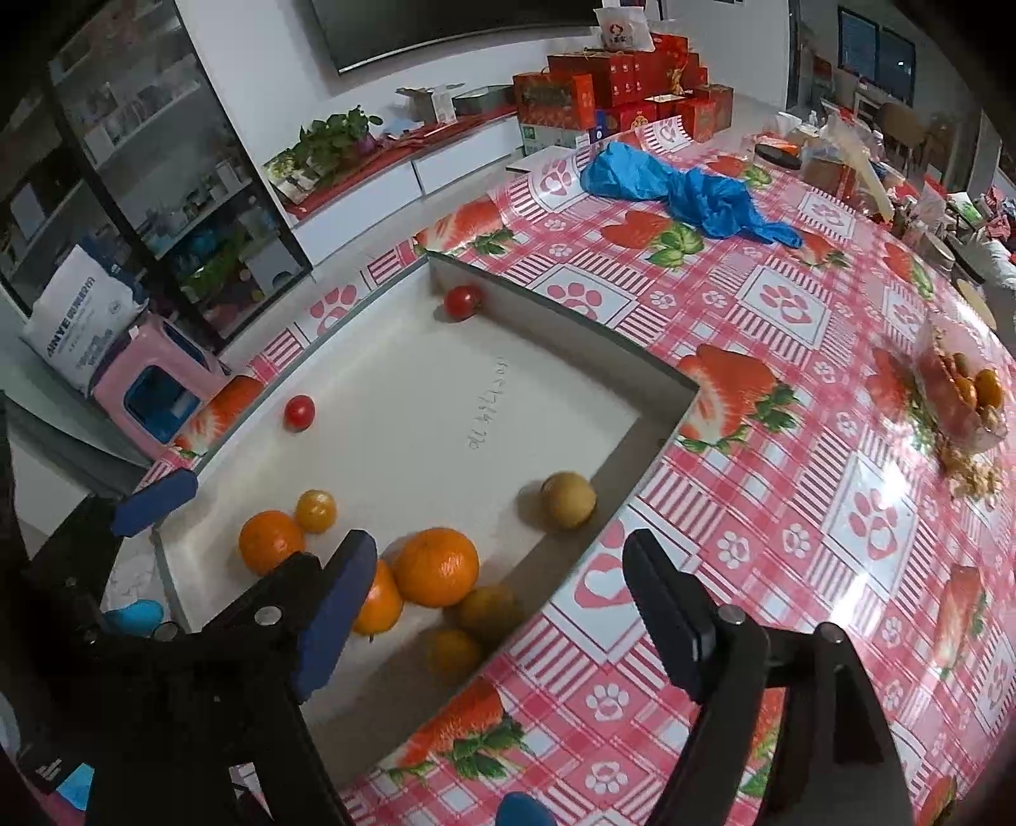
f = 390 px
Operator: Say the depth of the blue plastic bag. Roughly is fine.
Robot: 30 centimeters.
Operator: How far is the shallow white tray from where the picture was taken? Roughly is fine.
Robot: 23 centimeters.
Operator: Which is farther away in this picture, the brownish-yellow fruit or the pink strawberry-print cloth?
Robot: The pink strawberry-print cloth.
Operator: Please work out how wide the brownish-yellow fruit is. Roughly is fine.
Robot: 3 centimeters.
